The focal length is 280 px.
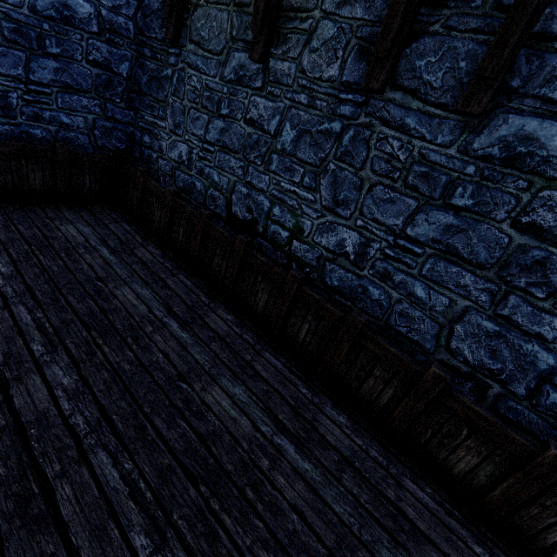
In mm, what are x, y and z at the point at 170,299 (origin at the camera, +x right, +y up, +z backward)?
(-1553, -306, -3992)

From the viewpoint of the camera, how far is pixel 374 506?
2490mm

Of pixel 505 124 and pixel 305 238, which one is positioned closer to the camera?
pixel 505 124

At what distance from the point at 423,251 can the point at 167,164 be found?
4.79 meters

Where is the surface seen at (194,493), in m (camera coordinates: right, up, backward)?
(-0.64, -1.65, -2.14)

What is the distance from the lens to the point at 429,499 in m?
2.71

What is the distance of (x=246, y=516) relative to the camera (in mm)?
2123

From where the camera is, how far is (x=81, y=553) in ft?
5.57

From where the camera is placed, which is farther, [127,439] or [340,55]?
[340,55]

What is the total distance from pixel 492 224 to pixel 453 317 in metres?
0.96

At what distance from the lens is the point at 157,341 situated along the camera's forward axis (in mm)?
3271

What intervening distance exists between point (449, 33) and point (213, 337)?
396cm

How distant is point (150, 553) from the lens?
179cm

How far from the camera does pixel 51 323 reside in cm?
302

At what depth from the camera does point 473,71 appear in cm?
244

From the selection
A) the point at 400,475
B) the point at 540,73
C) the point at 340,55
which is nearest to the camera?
the point at 540,73

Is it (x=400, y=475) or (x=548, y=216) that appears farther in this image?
(x=400, y=475)

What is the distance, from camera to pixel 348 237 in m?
3.40

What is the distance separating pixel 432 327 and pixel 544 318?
0.89 metres

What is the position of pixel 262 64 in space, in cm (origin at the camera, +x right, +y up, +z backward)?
(-21, 283, -369)

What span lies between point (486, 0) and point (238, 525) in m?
4.60

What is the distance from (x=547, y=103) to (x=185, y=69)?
4.83m

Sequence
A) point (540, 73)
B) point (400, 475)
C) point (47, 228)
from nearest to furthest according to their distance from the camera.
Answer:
point (540, 73), point (400, 475), point (47, 228)
